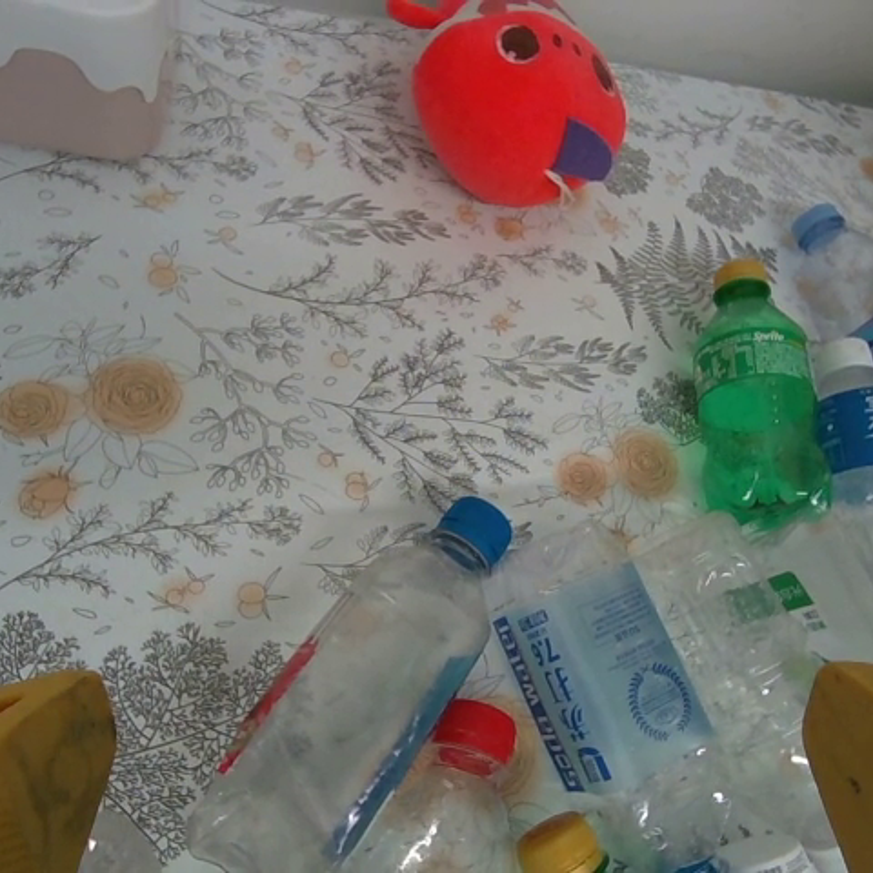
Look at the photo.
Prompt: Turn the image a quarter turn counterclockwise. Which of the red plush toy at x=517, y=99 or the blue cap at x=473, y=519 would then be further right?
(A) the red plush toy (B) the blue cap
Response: (B)

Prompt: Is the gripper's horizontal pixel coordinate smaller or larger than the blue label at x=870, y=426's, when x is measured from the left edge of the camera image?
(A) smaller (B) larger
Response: (A)

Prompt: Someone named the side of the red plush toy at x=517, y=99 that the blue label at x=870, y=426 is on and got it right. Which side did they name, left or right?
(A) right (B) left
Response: (A)

